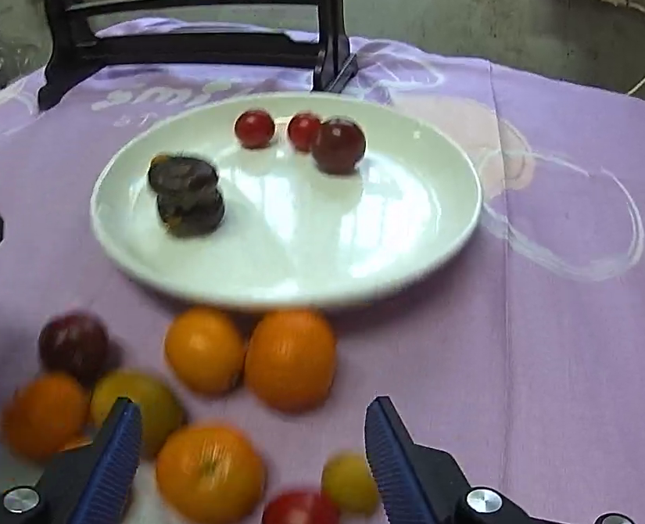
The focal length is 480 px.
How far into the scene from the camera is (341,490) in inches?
6.75

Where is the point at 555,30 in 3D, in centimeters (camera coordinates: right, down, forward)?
(52.4, -50.2, 88.0)

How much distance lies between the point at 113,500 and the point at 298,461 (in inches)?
4.81

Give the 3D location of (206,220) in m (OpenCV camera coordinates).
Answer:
(-0.071, -0.026, 0.290)

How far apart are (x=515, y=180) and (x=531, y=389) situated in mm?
181

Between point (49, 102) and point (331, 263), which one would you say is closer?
point (331, 263)

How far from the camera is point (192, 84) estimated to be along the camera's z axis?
49.5 centimetres

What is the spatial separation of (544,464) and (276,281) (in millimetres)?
172

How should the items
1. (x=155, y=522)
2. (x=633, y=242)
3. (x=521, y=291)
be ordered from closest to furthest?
(x=155, y=522), (x=521, y=291), (x=633, y=242)

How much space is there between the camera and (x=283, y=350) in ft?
0.659

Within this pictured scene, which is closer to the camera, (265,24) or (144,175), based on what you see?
(144,175)

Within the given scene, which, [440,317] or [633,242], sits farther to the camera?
[633,242]

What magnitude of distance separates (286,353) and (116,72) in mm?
516

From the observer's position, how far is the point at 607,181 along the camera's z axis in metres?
0.352

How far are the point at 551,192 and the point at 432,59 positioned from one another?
0.261 m

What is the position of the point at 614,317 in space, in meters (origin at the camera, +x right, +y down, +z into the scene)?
(0.178, 0.031, 0.251)

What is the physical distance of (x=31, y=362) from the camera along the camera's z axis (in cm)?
22.8

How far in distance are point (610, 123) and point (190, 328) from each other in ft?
1.509

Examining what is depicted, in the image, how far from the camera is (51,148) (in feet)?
1.319

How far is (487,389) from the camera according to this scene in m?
0.225

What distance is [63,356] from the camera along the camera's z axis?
201 millimetres

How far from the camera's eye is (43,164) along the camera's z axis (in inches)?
15.08

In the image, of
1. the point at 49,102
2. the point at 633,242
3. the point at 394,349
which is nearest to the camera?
the point at 394,349
